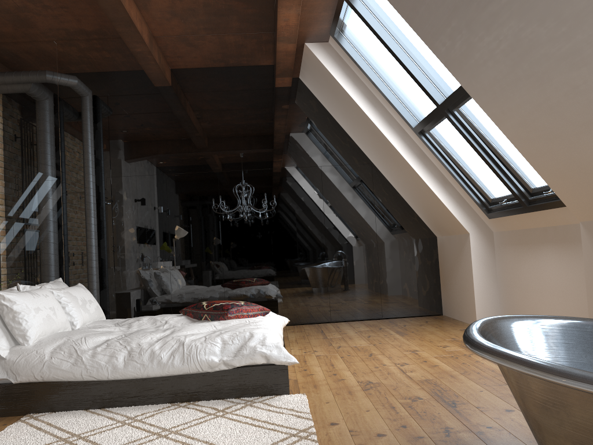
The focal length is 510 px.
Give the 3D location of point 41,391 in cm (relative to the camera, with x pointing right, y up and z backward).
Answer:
(-159, -106, -320)

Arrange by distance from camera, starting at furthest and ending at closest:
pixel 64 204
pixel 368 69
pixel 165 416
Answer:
pixel 64 204, pixel 368 69, pixel 165 416

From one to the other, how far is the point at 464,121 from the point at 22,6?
165 inches

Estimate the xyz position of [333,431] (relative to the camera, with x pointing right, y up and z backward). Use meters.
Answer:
(0.18, -1.05, -2.58)

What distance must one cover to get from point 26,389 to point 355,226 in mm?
4302

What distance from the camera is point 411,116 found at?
17.5 feet

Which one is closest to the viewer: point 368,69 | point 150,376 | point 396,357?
point 150,376

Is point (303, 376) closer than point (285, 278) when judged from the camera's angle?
Yes

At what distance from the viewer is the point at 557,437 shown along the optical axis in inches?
61.0

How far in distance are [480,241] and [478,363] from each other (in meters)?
2.03

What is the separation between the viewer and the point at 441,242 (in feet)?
21.3

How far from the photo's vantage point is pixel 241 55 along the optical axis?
6.32 metres

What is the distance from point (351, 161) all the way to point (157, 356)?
13.4ft

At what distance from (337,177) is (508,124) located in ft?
10.8

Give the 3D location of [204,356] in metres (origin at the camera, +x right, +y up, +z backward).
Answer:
(-0.58, -0.84, -3.25)

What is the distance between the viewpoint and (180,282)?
6.45 metres

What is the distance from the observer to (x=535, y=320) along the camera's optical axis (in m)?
2.04

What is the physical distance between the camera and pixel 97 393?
322 centimetres

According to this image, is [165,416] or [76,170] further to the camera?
[76,170]

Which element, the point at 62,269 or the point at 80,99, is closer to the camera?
the point at 62,269

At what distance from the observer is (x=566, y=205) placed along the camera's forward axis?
397 centimetres

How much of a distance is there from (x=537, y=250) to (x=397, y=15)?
7.94ft

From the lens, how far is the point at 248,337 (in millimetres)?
3369
